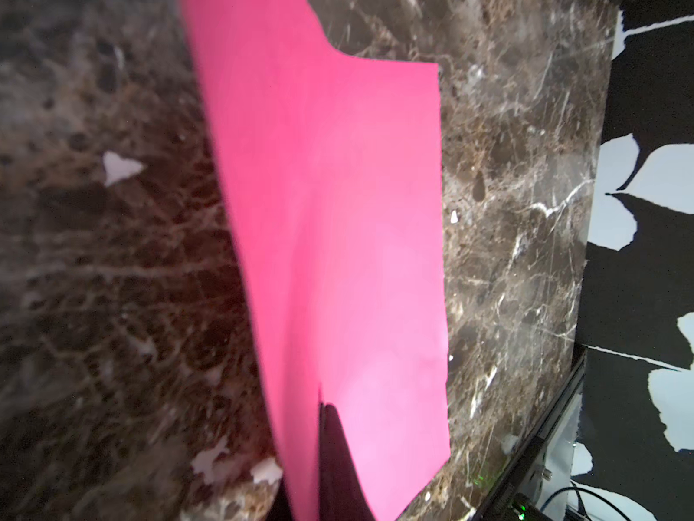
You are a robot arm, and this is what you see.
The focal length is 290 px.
Q1. Can you tell how far the point at (560, 178) is from the camera, in centimeters?
A1. 28.3 cm.

Q2. Depth of the point at (5, 209) from the viewer, in centimeters?
A2. 4.8 cm.

Q3. How far off is the point at (654, 495) from whoever took this picture, in centimeters?
A3. 48.1 cm.

Q4. is the camera less than 15 cm away from the point at (96, 437)
A4. Yes.

Q5. Tell me how far it is between the point at (366, 472) and the point at (5, 209). Measure in centimeters.
A5. 15.2 cm.

Q6. Give the depth of the point at (366, 472) relative to the camera. Measure in centimeters.
A6. 13.7 cm.

Q7. What is the distance between the camera and the point at (33, 78), in centimeters?
A7. 4.8 cm.

